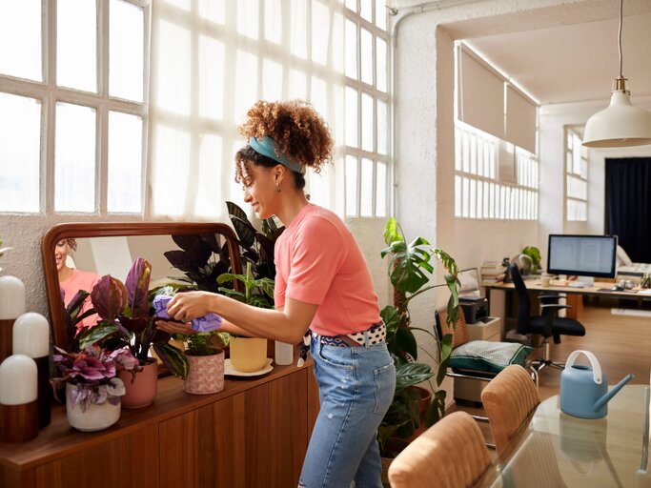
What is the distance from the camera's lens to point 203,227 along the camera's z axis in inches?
93.1

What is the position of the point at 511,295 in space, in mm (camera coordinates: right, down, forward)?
(2050, 573, 6656)

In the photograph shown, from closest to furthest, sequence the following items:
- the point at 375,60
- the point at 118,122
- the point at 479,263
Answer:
the point at 118,122 → the point at 375,60 → the point at 479,263

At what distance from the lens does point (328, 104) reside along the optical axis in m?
3.31

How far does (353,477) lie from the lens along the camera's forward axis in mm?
1768

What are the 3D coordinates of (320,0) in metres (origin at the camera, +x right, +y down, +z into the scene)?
(-0.03, -1.30, 3.23)

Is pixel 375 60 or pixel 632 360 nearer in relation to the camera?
pixel 375 60

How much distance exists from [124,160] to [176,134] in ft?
0.88

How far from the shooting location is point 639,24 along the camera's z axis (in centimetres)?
467

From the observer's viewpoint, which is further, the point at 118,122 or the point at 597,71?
the point at 597,71

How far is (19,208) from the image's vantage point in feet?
5.92

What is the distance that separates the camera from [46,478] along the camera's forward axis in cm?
139

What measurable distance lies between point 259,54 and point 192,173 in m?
0.73

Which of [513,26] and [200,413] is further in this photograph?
[513,26]

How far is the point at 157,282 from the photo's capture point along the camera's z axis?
2193 millimetres

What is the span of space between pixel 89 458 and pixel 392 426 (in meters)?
1.80

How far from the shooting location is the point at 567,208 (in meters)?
9.64

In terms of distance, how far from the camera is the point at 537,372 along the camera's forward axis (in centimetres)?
505

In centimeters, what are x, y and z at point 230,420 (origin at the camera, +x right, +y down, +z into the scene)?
(-31, 58, 197)

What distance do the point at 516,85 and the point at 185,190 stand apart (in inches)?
214

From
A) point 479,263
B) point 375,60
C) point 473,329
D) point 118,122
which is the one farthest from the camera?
point 479,263

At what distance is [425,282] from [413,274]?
3.2 inches

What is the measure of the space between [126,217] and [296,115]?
78cm
